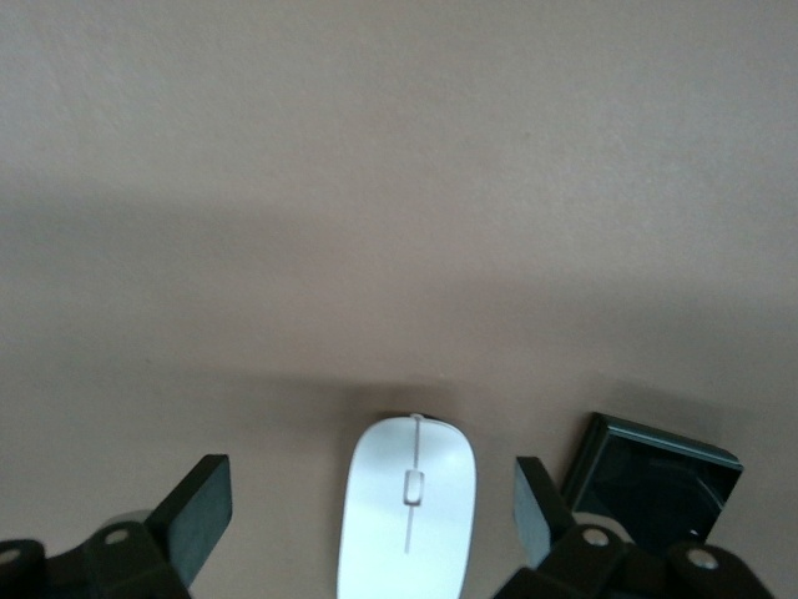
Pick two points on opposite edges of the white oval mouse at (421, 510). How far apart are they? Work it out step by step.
Physical span ≈ 5.3 cm
Opposite edges: (345, 503), (473, 516)
Span in pixels = √((473 - 345)² + (516 - 503)²) = 129 px
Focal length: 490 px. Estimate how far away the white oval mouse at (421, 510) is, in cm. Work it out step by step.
Depth = focal length × physical span / span in pixels = 490 × 5.3 / 129 = 20.1 cm
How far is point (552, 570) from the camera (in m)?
0.093
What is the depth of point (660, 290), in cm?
21.1
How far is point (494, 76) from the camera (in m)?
0.190
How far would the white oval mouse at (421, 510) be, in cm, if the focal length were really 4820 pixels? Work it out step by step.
Depth = focal length × physical span / span in pixels = 4820 × 5.3 / 129 = 198.0 cm
